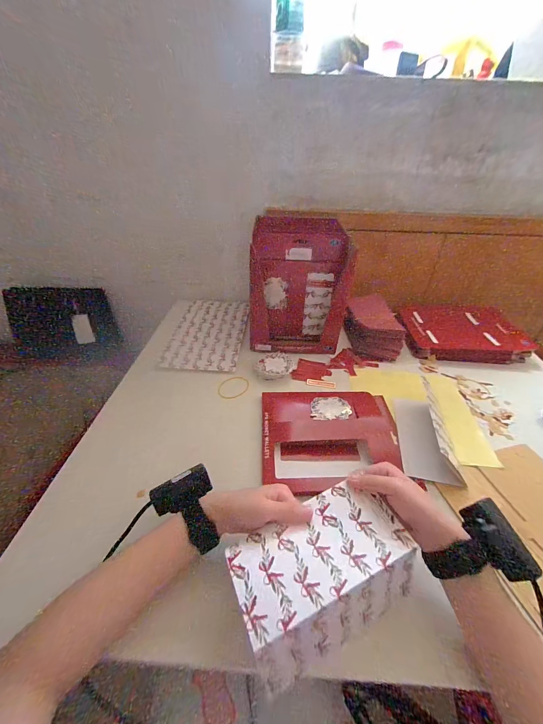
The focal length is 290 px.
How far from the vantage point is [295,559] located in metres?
0.275

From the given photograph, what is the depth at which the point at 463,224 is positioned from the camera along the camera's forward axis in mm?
751

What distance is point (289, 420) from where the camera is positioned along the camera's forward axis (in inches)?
19.30

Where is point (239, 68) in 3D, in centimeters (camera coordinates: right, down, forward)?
(-6.6, -60.4, 59.0)

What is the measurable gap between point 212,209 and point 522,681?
0.915m

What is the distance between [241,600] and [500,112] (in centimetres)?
100.5

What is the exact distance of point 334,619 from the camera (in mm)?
268

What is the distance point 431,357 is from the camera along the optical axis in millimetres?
675

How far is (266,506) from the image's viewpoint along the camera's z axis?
1.037ft

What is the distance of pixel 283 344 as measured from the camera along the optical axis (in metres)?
0.665

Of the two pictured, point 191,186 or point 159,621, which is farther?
point 191,186

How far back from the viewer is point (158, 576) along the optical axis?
0.309 metres

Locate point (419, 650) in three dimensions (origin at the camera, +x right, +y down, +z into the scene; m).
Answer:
(0.147, 0.285, 0.284)

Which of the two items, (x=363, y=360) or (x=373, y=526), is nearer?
(x=373, y=526)

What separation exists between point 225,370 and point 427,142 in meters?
0.714

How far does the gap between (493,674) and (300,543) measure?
19.8 cm

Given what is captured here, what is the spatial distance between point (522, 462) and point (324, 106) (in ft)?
2.625

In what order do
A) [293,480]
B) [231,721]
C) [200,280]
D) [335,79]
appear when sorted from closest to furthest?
[231,721] < [293,480] < [335,79] < [200,280]

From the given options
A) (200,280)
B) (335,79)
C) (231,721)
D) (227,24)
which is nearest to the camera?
(231,721)

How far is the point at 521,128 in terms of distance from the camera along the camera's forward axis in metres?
0.673

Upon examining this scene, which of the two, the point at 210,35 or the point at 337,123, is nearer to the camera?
the point at 210,35

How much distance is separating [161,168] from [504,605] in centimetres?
93.3

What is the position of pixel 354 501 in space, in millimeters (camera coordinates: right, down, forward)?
(91, 154, 316)
